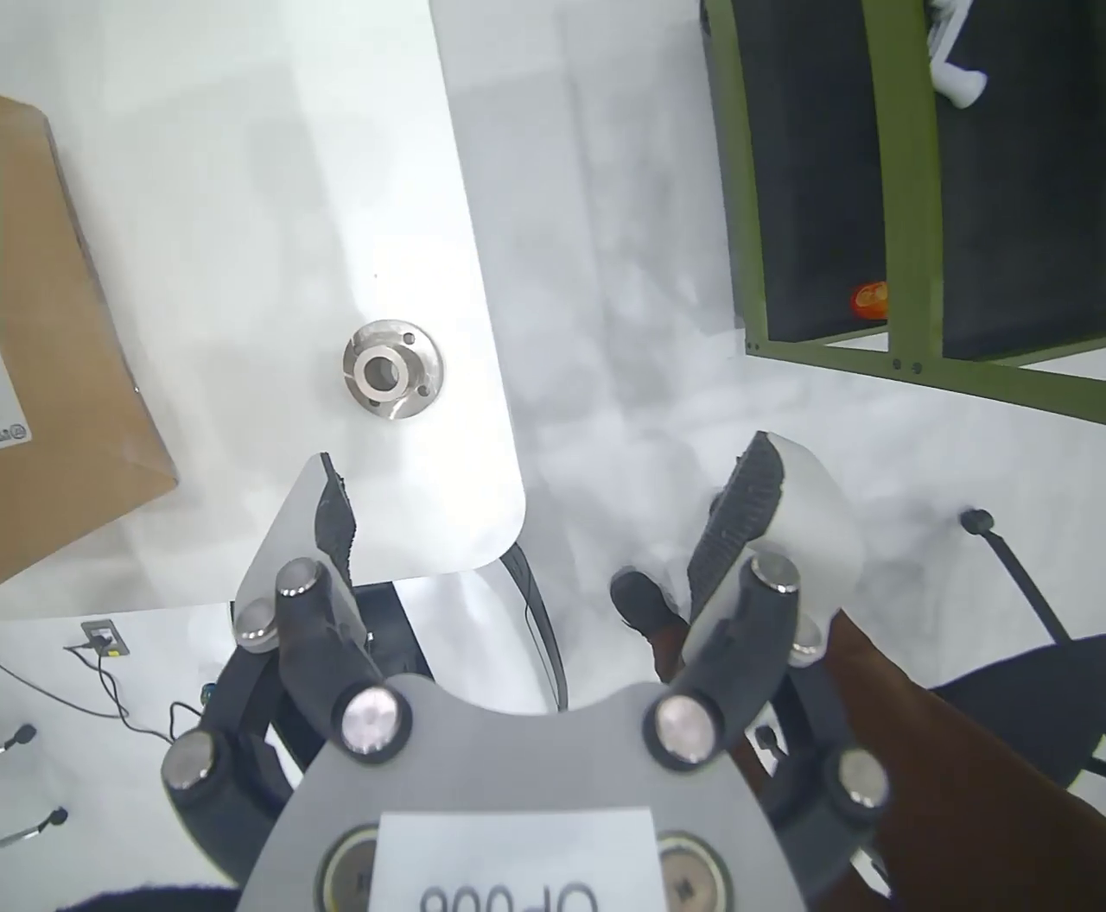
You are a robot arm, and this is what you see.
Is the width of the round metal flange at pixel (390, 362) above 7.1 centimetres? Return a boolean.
False
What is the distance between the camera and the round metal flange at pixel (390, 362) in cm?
~22.8 centimetres.
